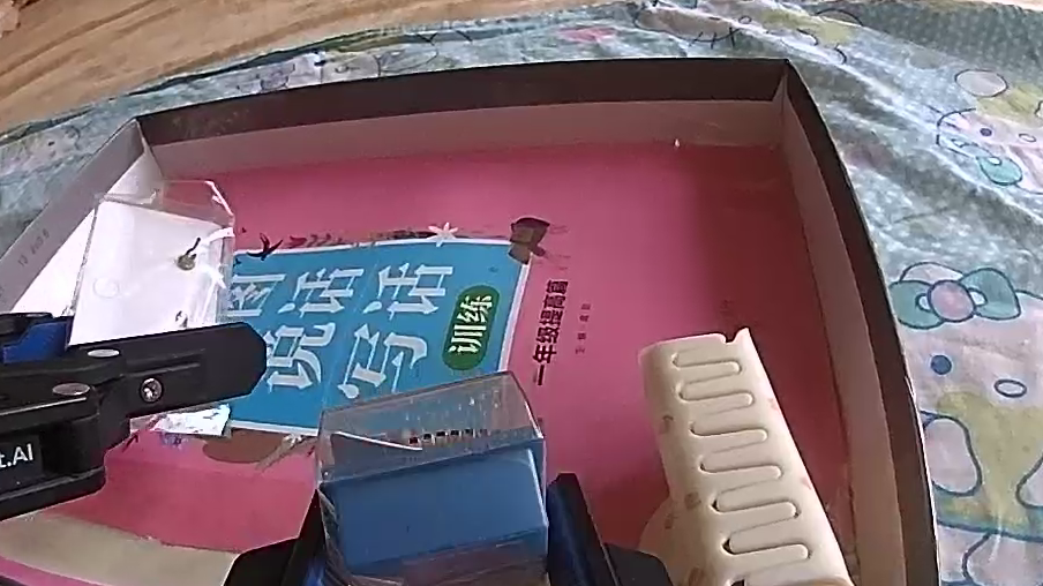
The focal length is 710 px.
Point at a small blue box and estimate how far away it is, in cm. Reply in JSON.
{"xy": [432, 480], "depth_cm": 9.8}
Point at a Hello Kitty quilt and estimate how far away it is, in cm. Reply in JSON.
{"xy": [1003, 198], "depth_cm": 20.5}
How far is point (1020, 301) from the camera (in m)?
0.175
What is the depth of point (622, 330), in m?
0.204
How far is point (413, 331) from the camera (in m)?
0.219
